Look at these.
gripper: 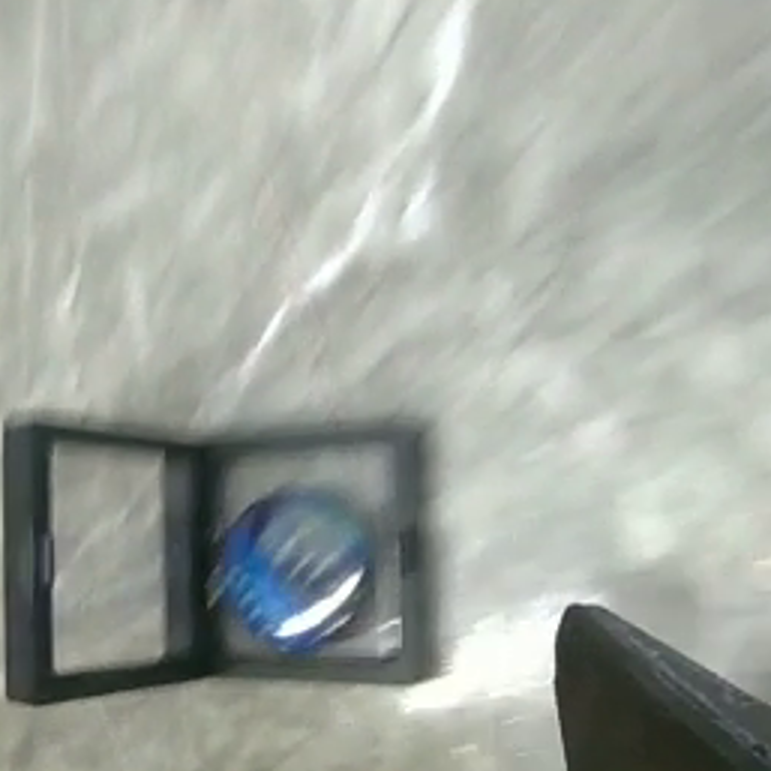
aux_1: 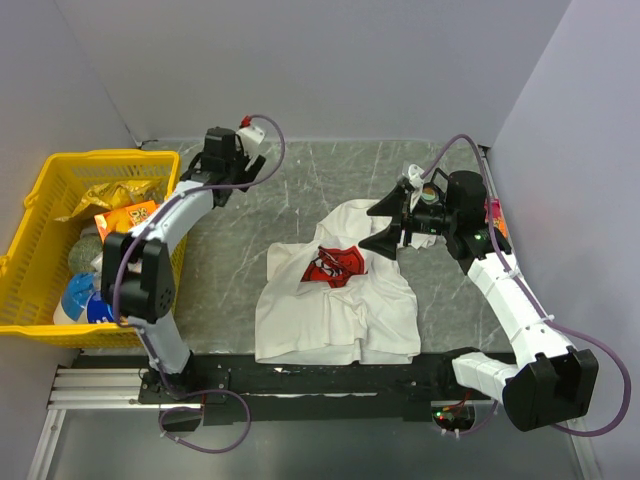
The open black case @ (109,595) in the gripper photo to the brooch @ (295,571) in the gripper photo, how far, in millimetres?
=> 74 mm.
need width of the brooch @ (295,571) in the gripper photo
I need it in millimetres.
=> 45 mm.
